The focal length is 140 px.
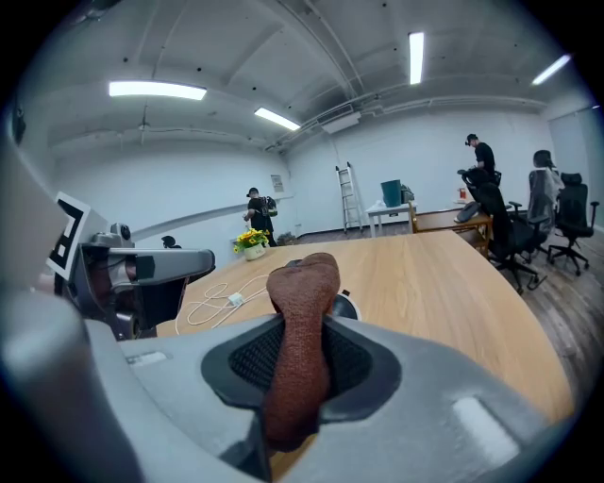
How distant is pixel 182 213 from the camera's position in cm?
214.3

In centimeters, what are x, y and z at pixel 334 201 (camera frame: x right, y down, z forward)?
(92.1, -122.7, 407.0)

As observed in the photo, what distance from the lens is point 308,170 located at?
420.5 cm

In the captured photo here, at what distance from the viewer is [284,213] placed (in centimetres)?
433.9

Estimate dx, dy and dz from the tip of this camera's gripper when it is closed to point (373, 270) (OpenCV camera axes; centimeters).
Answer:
(20.2, 2.4, 26.5)

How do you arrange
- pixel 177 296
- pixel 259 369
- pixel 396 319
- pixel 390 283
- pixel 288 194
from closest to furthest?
1. pixel 259 369
2. pixel 177 296
3. pixel 396 319
4. pixel 390 283
5. pixel 288 194

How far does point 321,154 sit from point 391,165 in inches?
78.90

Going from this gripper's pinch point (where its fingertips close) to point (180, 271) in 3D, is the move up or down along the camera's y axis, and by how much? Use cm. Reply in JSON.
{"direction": "up", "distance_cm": 2.6}

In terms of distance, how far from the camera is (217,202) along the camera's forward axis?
2706 mm

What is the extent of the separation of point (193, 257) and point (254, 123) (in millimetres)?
3936

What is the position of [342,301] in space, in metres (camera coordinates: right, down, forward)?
(0.040, 0.061, 0.140)

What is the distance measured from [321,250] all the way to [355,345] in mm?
603

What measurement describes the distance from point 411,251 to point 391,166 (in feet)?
12.145

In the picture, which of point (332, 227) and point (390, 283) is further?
point (332, 227)

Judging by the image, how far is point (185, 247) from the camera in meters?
2.208

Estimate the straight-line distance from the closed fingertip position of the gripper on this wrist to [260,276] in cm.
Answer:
47.1

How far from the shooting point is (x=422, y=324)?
167mm

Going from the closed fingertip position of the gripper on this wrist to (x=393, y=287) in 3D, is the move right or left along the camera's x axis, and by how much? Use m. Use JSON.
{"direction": "right", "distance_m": 0.205}

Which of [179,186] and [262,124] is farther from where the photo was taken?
[262,124]

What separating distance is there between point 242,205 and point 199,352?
3617mm

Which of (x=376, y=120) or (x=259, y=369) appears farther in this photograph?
(x=376, y=120)

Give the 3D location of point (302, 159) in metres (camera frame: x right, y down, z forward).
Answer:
(-0.031, -2.666, 4.193)

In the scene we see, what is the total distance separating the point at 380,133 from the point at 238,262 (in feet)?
13.872

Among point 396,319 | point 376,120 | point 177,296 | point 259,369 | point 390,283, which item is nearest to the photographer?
point 259,369

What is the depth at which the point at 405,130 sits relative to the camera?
8.113ft

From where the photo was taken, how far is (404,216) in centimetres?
317.3

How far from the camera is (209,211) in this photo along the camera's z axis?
260.7 cm
